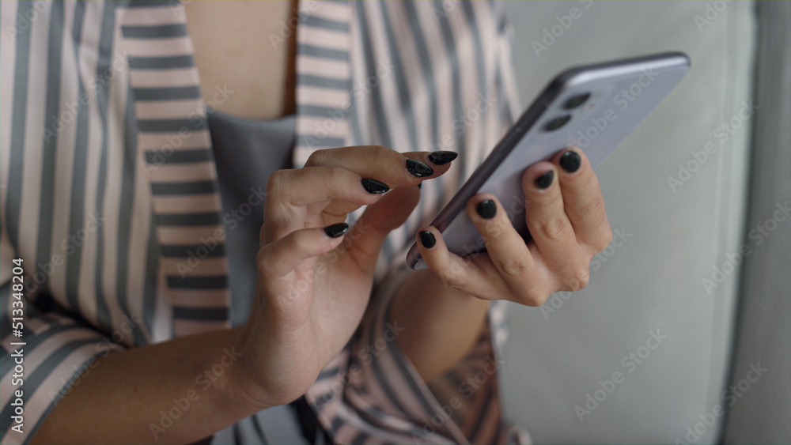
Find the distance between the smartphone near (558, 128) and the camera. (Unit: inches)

Looks like 11 inches.

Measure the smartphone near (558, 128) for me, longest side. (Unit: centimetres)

15 centimetres, roughly.

